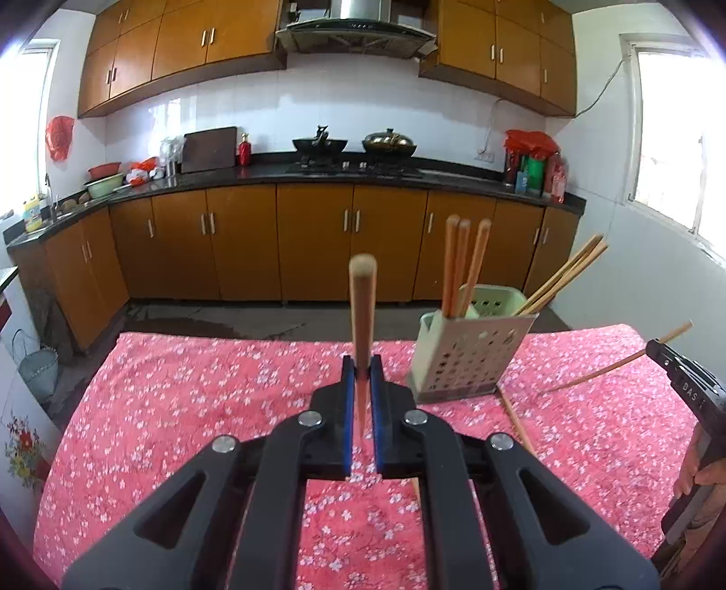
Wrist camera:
Between the pink floral tablecloth @ 182,386 and the point at 265,101, what's the distance? Answer in feet.
Answer:
~6.2 ft
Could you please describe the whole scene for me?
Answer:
This is a kitchen with brown cabinets, a dark countertop and white walls, with bright windows on both sides. In the foreground, a gripper holds a wooden rod upright over a table with a pink floral covering, where a pale perforated basket holds several more rods. On the right, a hand is holding another gripper device with a stick in its jaws.
Estimate the camera's range to the point at 576,206. Answer in feet.
Answer:
It's about 4.7 ft away.
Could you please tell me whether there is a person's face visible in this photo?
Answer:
No, there isn't.
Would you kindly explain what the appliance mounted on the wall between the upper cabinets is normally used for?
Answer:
It is a range hood, which is normally used to draw away smoke, steam and cooking smells.
